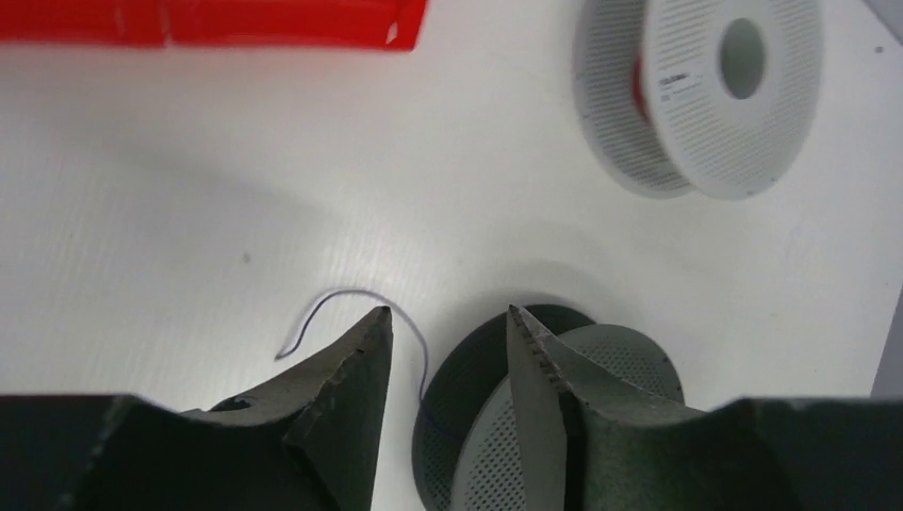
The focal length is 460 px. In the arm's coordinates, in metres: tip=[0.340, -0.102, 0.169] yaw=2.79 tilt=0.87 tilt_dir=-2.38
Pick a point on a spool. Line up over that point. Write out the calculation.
Spool: at (698, 69)
Spot straight below the gripper: (339, 263)
Offset right in the picture: about 0.225 m
Offset up in the picture: about 0.127 m
Picture right, in the arm's axes = (cos(yaw), sin(yaw)) = (cos(2.79), sin(2.79)) = (-0.939, 0.344)
Picture up, in the arm's axes = (-sin(yaw), cos(yaw)) = (-0.344, -0.939)
Move = offset right * picture right + offset up * picture up = 0.225 * (-0.939, 0.344) + 0.127 * (-0.344, -0.939) = (-0.255, -0.042) m
Goal = tip + move = (0.340, -0.102) + (-0.255, -0.042) = (0.085, -0.144) m
Distance to move = sqrt((-0.255)^2 + (-0.042)^2) = 0.258 m
Already lined up (within 0.02 m)? 0.258 >= 0.02, so no
